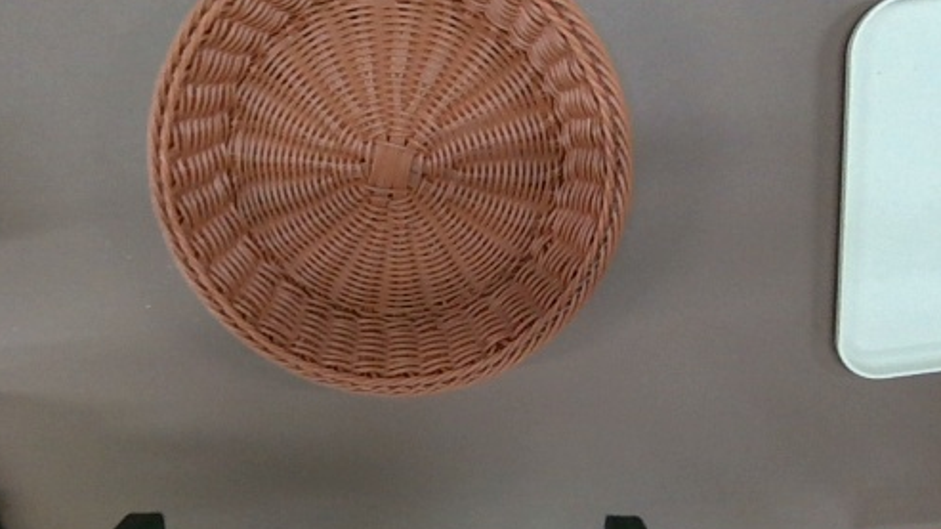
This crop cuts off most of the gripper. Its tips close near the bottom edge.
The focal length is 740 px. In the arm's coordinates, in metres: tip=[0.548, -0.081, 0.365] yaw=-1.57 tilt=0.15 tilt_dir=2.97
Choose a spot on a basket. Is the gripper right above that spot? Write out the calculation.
Basket: at (390, 174)
Going straight down, the gripper lands at: (437, 206)
Offset right in the image: about -0.031 m
Offset up in the image: about 0.022 m
Image right, in the arm's axes = (cos(yaw), sin(yaw)) = (cos(-1.57), sin(-1.57)) = (0.001, -1.000)
Image up, in the arm's axes = (-sin(yaw), cos(yaw)) = (1.000, 0.001)
Move = offset right * image right + offset up * image up = -0.031 * (0.001, -1.000) + 0.022 * (1.000, 0.001) = (0.022, 0.031) m
Target = tip + move = (0.548, -0.081) + (0.022, 0.031) = (0.570, -0.050) m
Length of the move = sqrt(0.022^2 + 0.031^2) = 0.038 m
Lined up (within 0.02 m)? 0.038 >= 0.02, so no
